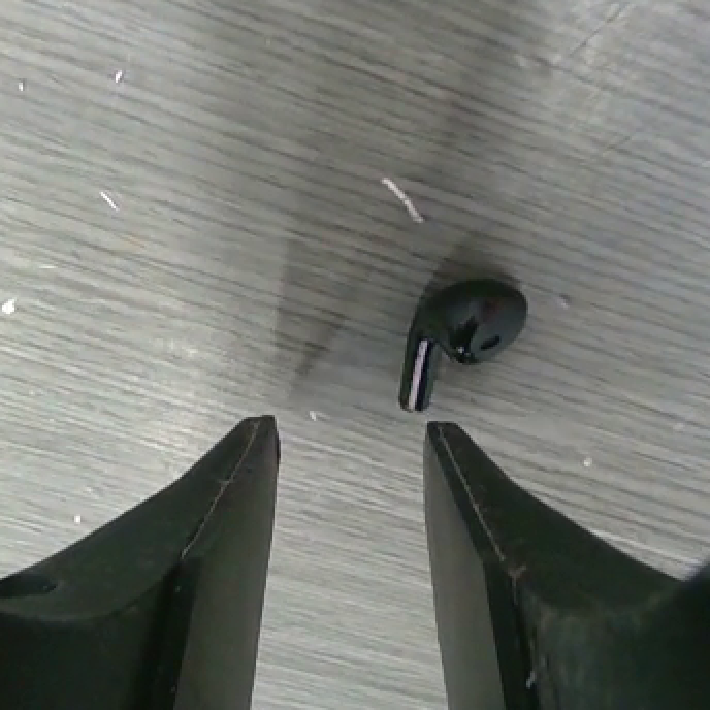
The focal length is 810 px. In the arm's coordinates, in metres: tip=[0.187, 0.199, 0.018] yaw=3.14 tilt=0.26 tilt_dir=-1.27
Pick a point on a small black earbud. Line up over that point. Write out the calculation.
Small black earbud: at (469, 320)
Spot straight below the gripper: (353, 397)
Offset right in the picture ≈ 0.020 m
Offset up in the picture ≈ 0.024 m
Picture right, in the arm's axes = (cos(yaw), sin(yaw)) = (cos(3.14), sin(3.14)) = (-1.000, 0.002)
Picture up, in the arm's axes = (-sin(yaw), cos(yaw)) = (-0.002, -1.000)
Move = offset right × picture right + offset up × picture up = 0.020 × (-1.000, 0.002) + 0.024 × (-0.002, -1.000) = (-0.020, -0.024) m
New position = tip + move = (0.187, 0.199) + (-0.020, -0.024) = (0.167, 0.175) m
Length of the move = √((-0.020)² + (-0.024)²) = 0.031 m
Lined up to begin with (within 0.02 m)? 0.031 ≥ 0.02, so no
